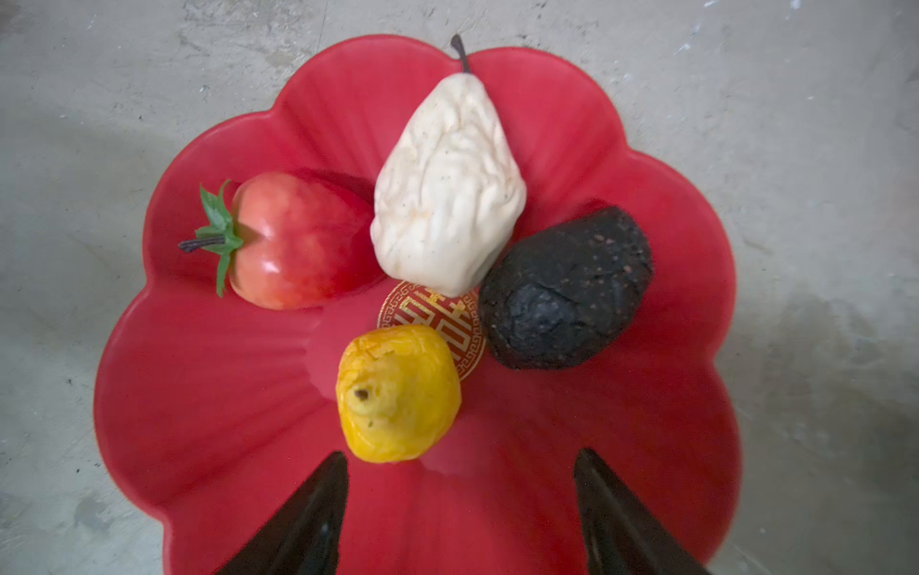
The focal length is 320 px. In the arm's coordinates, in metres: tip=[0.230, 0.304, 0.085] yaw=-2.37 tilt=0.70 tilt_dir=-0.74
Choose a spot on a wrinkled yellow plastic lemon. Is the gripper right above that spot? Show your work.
Wrinkled yellow plastic lemon: pixel (397, 393)
Where the gripper would land: (462, 426)
Gap right in the picture: about -0.023 m
Gap up in the picture: about 0.018 m
Picture right, in the arm's axes = (cos(yaw), sin(yaw)) = (cos(-2.37), sin(-2.37)) = (-0.717, -0.697)
Picture up, in the arm's axes = (-sin(yaw), cos(yaw)) = (0.697, -0.717)
Move = gap right * picture right + gap up * picture up = -0.023 * (-0.717, -0.697) + 0.018 * (0.697, -0.717) = (0.029, 0.003) m
New position = tip + move = (0.230, 0.304) + (0.029, 0.003) = (0.259, 0.307) m
Distance to move = sqrt(0.029^2 + 0.003^2) = 0.029 m
Lined up (within 0.02 m)? 0.029 >= 0.02, so no
